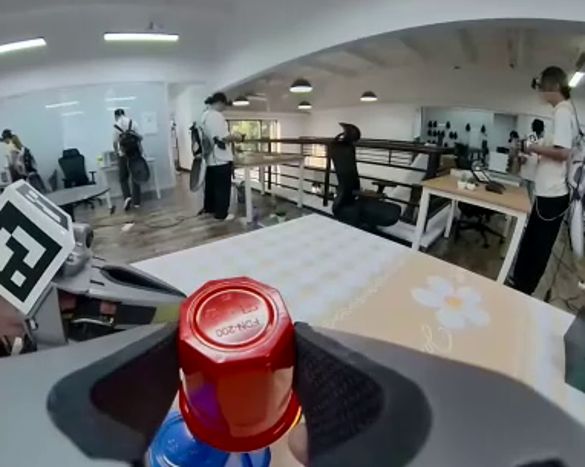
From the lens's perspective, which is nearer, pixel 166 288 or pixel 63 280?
pixel 63 280

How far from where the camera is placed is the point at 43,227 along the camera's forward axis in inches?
4.06

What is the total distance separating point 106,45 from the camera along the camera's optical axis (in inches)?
91.15

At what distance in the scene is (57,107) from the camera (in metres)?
2.253

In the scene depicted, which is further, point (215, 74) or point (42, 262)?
point (215, 74)

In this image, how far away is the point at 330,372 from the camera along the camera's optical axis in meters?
0.074

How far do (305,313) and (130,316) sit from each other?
31.4 centimetres

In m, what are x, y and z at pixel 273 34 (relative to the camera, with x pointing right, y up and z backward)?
(-0.151, 2.834, -2.634)

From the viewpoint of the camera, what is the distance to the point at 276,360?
8.3cm

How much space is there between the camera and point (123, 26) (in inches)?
85.40

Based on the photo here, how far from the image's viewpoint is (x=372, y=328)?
1.291 feet

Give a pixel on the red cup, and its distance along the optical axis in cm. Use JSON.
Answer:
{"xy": [238, 365], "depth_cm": 7.6}

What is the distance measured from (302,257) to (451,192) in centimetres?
140.6

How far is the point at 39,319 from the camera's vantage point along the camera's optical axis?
98 millimetres

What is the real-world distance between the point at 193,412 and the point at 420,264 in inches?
24.73

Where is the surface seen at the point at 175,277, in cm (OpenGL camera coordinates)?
(-26.1, -10.6, -47.7)

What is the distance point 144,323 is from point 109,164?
13.765 ft

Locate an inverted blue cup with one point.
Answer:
(198, 466)

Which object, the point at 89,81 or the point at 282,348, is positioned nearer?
the point at 282,348
